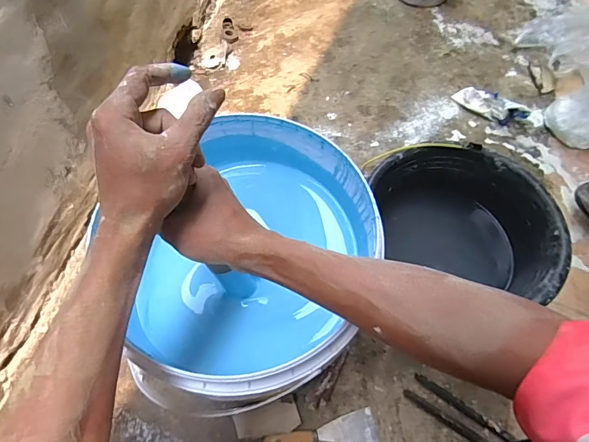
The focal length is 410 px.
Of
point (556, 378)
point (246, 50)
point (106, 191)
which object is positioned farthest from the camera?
point (246, 50)

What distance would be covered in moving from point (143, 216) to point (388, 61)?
949mm

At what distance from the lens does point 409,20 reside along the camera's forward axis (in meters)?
1.12

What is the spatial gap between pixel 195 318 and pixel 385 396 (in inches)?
14.73

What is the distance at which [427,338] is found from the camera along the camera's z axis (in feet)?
0.99

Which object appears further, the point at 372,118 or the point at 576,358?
the point at 372,118

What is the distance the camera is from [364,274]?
0.32 m

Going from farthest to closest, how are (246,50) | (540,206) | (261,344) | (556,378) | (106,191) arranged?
(246,50) → (540,206) → (261,344) → (106,191) → (556,378)

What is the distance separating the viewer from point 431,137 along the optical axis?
94.5cm

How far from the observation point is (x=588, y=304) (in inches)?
30.29

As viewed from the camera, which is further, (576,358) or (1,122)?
(1,122)

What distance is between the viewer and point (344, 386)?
2.282 feet

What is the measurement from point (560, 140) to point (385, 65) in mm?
440

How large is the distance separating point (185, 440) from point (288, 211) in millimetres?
393

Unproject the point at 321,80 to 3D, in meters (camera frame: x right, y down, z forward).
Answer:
(0.068, -0.368, 1.033)

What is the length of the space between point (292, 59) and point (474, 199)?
60.8 cm

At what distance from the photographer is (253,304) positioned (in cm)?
51.7

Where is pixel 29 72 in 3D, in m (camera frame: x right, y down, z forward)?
(-0.411, -0.230, 0.590)

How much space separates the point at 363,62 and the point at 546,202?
596mm

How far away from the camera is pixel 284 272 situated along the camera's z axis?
33.3 centimetres

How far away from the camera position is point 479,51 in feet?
3.54

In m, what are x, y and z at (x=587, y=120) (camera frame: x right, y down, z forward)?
(0.638, -0.224, 0.907)

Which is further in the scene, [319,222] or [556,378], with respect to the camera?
[319,222]
